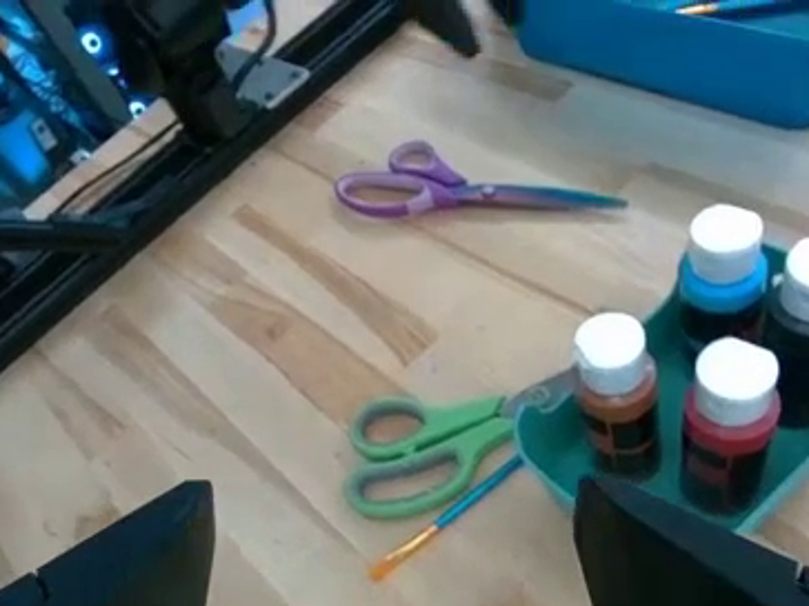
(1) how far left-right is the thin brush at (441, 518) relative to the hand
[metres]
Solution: 0.040 metres right
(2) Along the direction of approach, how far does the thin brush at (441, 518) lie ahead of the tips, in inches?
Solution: Roughly 9.2 inches
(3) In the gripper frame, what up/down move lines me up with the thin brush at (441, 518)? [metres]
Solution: 0.139 metres down
